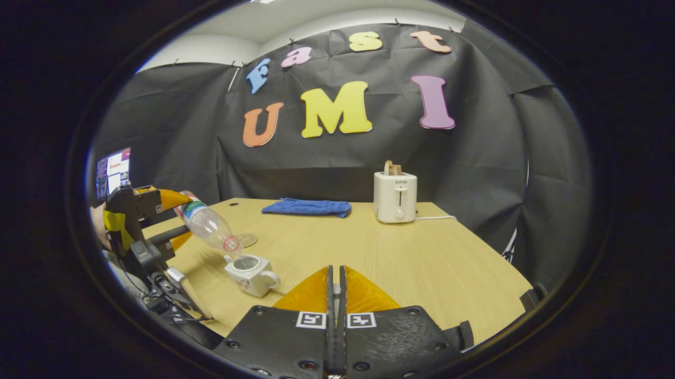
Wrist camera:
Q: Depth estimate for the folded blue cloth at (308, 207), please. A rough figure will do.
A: 652 mm
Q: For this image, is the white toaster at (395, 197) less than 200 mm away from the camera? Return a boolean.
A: false
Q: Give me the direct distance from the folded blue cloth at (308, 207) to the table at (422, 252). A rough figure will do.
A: 460 mm
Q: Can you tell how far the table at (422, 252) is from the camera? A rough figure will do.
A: 315 mm
